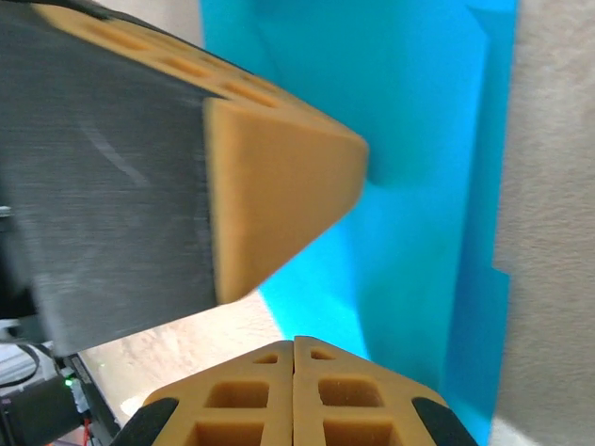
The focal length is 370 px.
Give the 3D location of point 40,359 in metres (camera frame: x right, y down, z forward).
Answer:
(-0.303, 0.162, 0.431)

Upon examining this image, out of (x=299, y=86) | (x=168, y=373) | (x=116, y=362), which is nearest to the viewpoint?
(x=299, y=86)

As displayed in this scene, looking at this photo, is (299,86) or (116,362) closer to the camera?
(299,86)

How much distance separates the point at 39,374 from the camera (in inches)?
16.32

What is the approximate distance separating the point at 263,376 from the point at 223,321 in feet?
0.309

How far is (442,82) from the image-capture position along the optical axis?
0.074 meters

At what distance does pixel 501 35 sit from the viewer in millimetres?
65

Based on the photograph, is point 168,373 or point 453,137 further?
point 168,373

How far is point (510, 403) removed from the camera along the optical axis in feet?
0.264

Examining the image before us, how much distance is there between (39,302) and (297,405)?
4.7cm

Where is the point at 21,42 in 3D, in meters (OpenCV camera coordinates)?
(-0.034, -0.022, 0.045)

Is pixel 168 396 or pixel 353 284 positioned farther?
pixel 353 284

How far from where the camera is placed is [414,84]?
0.257 feet

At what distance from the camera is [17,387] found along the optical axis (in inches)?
15.36

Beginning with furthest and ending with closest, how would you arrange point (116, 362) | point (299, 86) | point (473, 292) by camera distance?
point (116, 362)
point (299, 86)
point (473, 292)

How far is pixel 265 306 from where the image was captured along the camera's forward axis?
5.39 inches

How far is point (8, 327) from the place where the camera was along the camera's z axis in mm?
73

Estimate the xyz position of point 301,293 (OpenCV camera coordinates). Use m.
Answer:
(0.001, 0.023, 0.120)

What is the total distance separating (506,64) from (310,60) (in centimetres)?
4.8

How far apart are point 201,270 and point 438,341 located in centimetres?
6.0

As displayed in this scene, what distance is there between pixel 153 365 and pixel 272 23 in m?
0.223

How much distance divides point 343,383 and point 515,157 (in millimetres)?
54

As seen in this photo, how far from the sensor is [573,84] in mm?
61
